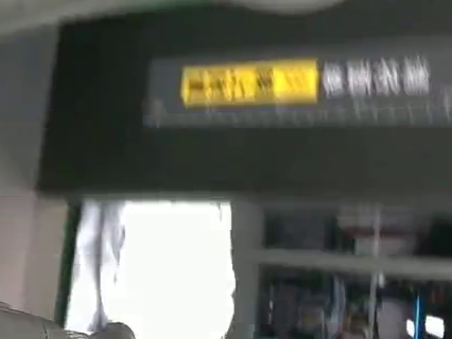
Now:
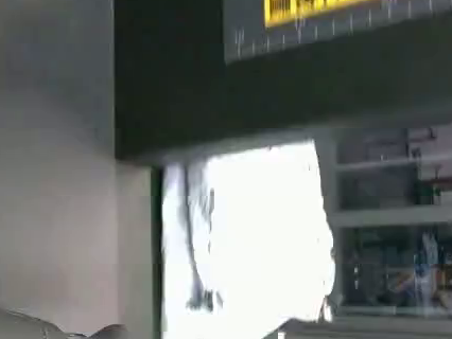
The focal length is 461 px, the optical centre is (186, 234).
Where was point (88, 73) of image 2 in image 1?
[21, 112]
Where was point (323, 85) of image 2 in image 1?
[221, 164]
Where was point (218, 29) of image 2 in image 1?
[143, 96]
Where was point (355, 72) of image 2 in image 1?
[248, 159]
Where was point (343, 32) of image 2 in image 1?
[247, 124]
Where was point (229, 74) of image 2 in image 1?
[147, 138]
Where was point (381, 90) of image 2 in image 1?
[265, 178]
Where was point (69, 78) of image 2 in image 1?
[1, 116]
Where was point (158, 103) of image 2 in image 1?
[82, 150]
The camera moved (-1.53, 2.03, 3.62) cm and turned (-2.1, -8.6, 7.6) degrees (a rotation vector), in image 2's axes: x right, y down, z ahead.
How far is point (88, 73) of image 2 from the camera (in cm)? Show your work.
Match in image 1: (21, 112)
Lens distortion: small
Without the rotation = (21, 112) rotated by (2.1, 8.6, -7.6) degrees = (79, 117)
Shift in y = 117 - 73 = 44 px
Pixels from centre = 117 - 234 = -117 px
Depth = (focal length × move down - pixels from centre × move ahead) / shift = (461 × 2.03 - (-117) × 3.62) / 44 = (935.83 - (-423.54)) / 44 = 1359.37 / 44 = 30.9 cm
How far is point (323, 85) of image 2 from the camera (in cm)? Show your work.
Match in image 1: (221, 164)
Lens distortion: small
Without the rotation = (221, 164) rotated by (2.1, 8.6, -7.6) degrees = (281, 136)
Shift in y = 136 - 85 = 51 px
Pixels from centre = 136 - 234 = -98 px
Depth = (focal length × move down - pixels from centre × move ahead) / shift = (461 × 2.03 - (-98) × 3.62) / 51 = (935.83 - (-354.76)) / 51 = 1290.59 / 51 = 25.3 cm
